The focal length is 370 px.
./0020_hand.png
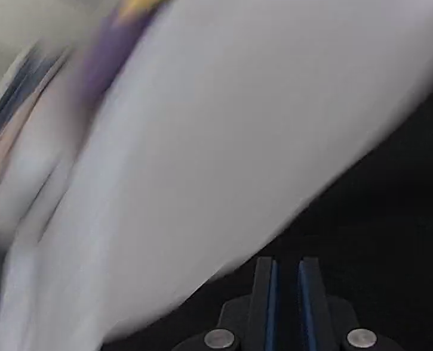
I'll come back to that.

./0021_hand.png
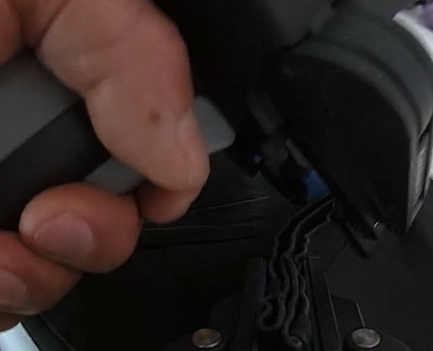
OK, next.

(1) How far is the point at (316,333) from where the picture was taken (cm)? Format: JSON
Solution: {"answer_cm": 8.3}
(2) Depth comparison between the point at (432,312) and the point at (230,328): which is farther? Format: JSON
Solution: {"answer": "point at (432,312)"}
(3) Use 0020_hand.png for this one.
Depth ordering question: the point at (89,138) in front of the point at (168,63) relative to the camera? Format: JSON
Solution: {"answer": false}
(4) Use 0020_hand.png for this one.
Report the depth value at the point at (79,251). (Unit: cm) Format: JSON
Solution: {"answer_cm": 73.6}
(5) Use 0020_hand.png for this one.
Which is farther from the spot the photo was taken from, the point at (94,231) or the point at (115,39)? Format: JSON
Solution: {"answer": "point at (115,39)"}
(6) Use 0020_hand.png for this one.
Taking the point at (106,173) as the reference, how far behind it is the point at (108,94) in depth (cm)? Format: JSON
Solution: {"answer_cm": 43.7}
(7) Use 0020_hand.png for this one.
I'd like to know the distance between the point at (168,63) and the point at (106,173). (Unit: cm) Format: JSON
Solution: {"answer_cm": 26.6}
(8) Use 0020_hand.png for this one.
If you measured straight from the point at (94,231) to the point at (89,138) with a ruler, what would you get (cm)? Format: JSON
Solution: {"answer_cm": 59.5}
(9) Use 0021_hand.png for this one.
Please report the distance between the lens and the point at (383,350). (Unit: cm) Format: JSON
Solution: {"answer_cm": 6.9}
